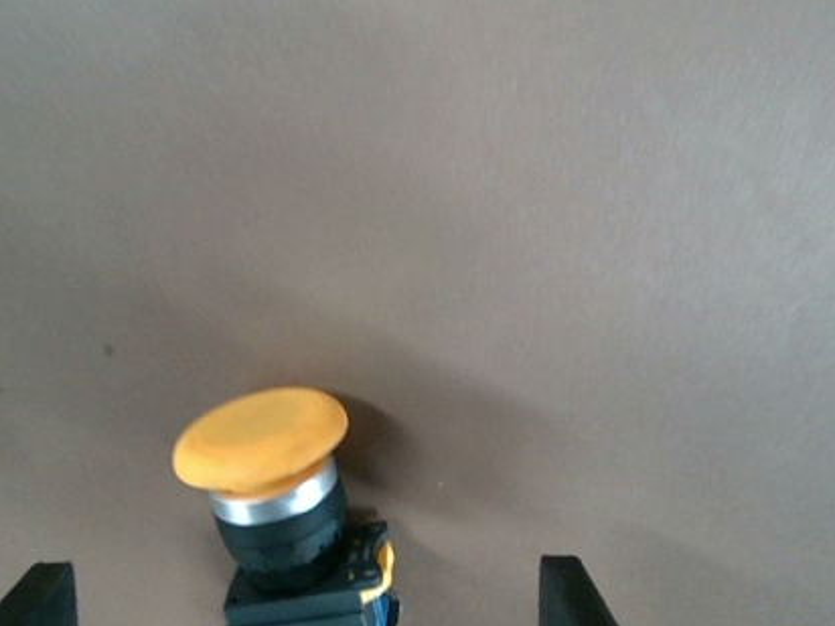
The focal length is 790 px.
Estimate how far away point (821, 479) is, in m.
0.180
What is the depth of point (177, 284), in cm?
18.9
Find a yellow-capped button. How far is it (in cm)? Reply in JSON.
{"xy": [262, 442], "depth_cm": 16.9}
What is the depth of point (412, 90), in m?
0.173
